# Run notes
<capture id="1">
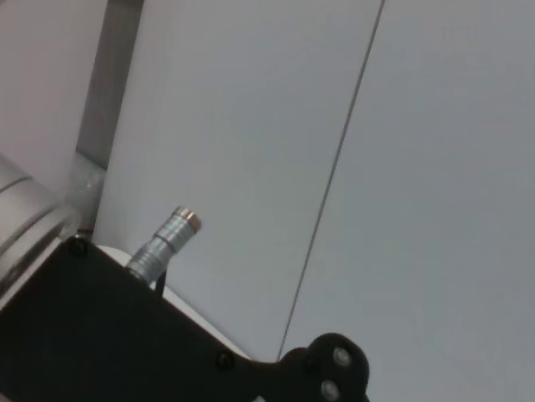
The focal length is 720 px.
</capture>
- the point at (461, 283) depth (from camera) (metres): 0.472
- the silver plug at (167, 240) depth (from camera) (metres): 0.180
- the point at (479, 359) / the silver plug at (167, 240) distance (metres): 0.337
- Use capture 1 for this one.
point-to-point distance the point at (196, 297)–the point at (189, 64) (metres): 0.237
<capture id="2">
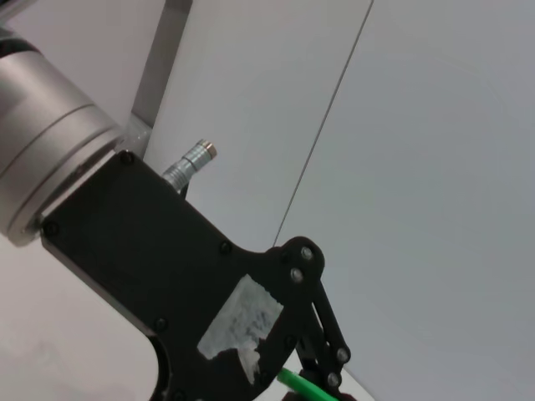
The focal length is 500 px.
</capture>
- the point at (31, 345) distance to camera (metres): 0.336
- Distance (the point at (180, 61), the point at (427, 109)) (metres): 0.478
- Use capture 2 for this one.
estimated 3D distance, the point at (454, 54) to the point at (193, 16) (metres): 0.475
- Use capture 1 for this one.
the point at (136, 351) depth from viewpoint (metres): 0.162
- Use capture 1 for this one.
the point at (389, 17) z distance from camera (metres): 0.530
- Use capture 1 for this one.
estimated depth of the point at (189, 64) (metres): 0.734
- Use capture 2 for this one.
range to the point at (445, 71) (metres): 0.446
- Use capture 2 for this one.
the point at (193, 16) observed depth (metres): 0.790
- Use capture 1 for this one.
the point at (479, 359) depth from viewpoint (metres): 0.461
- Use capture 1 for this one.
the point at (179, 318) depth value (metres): 0.166
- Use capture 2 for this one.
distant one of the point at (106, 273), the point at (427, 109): point at (427, 109)
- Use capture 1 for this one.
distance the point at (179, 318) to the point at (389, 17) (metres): 0.413
